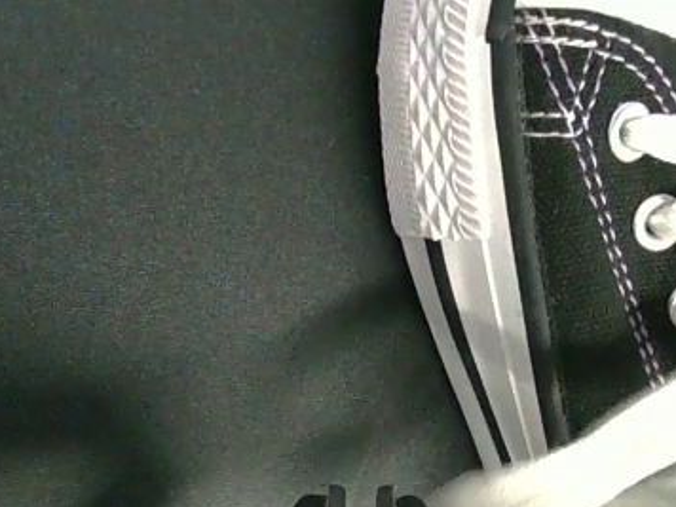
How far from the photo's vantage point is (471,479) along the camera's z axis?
0.459ft

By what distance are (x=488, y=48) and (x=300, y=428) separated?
68 millimetres

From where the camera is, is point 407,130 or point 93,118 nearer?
point 93,118

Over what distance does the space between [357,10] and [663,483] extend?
101mm

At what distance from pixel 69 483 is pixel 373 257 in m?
0.064

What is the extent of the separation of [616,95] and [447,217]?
0.033 meters

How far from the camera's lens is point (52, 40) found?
10.3 centimetres

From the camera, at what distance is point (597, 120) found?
0.119 m

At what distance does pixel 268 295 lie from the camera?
12.1 centimetres

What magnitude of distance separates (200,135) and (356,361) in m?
0.047

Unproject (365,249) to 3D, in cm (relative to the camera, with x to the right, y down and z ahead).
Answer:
(0.5, -0.1, 13.5)

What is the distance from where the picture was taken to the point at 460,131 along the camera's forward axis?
0.122 meters

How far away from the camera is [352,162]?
0.135 metres

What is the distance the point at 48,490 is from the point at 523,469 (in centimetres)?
7.5

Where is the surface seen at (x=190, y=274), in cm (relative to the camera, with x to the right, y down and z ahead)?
(-2.2, 0.3, 11.2)

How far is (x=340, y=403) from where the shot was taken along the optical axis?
12.7cm

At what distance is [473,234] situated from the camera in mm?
124

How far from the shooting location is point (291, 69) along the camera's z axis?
129 millimetres

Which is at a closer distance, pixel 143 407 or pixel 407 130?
pixel 143 407

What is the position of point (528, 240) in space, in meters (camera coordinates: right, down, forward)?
(0.031, -0.002, 0.120)
